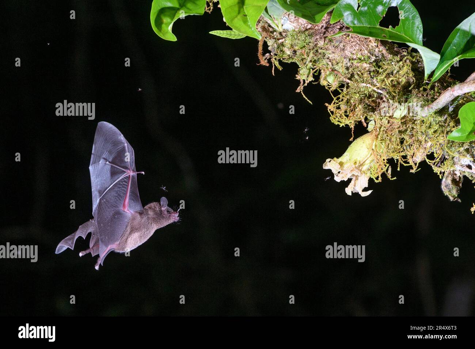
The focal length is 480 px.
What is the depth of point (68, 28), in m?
0.405
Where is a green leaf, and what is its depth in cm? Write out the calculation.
Location: (228, 34)
Opposite edges: (209, 31), (245, 36)
Apparent span = √((245 - 209)² + (36 - 31)²) = 36 px
Real span ≈ 2.3 cm
Depth = focal length · real span / apparent span = 480 · 2.3 / 36 = 30.7 cm
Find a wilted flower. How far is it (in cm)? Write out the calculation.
Location: (354, 164)
Opposite edges: (345, 191), (366, 133)
Apparent span = √((366 - 345)² + (191 - 133)²) = 62 px
Real span ≈ 4.2 cm
Depth = focal length · real span / apparent span = 480 · 4.2 / 62 = 32.5 cm
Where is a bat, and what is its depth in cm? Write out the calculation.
Location: (117, 201)
Opposite edges: (111, 124), (118, 251)
Apparent span = √((118 - 111)² + (251 - 124)²) = 127 px
Real span ≈ 10.2 cm
Depth = focal length · real span / apparent span = 480 · 10.2 / 127 = 38.6 cm
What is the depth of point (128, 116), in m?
0.405
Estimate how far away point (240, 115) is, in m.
0.406
